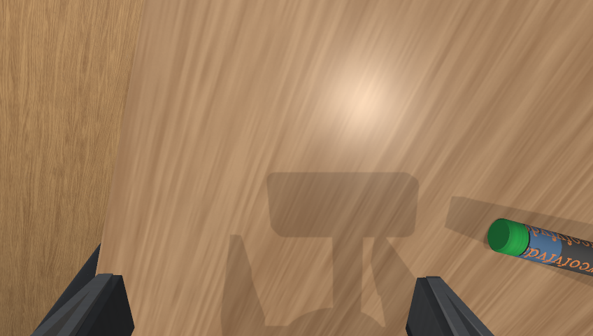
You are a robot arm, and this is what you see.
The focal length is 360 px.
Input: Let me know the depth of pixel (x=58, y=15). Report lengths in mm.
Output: Looks like 1002 mm.
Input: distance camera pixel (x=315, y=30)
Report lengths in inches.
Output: About 5.8 in.
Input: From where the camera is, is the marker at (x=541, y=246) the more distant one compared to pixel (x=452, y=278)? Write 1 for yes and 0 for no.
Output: 0
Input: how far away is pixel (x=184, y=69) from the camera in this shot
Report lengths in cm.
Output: 15.4 cm, roughly.
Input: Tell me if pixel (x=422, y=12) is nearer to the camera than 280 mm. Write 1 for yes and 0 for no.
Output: 1
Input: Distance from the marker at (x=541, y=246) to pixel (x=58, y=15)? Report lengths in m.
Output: Looks like 1.226 m.
